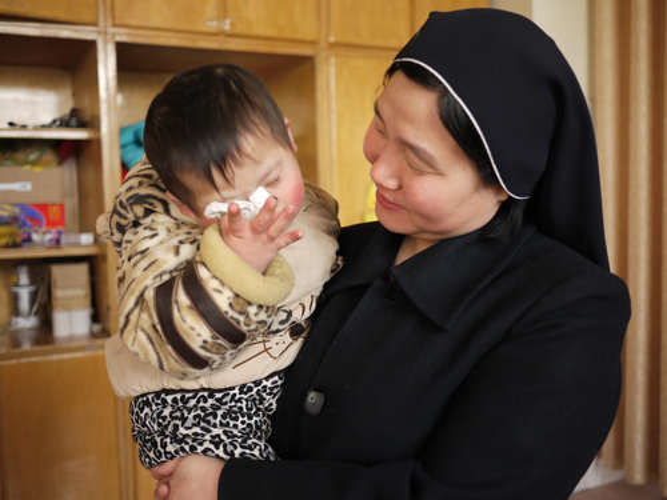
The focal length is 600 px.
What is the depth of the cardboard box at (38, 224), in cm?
299.0
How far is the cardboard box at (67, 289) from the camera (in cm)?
276.0
